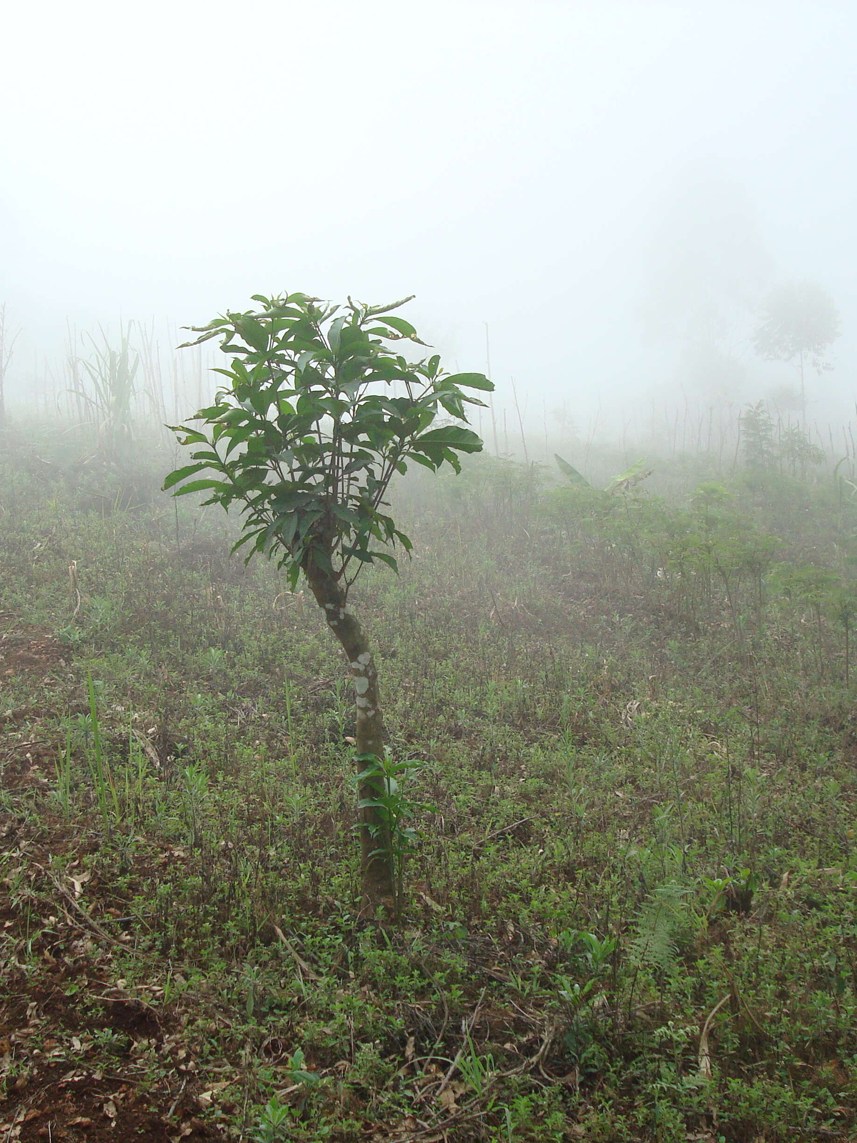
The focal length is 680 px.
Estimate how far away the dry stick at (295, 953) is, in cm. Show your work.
Endpoints: (271, 926), (316, 981)
True size ≈ 33.9 cm
Apparent size = √((316 - 271)² + (981 - 926)²) = 71 px
Distance from the camera = focal length × true size / apparent size = 680 × 33.9 / 71 = 324.7 cm
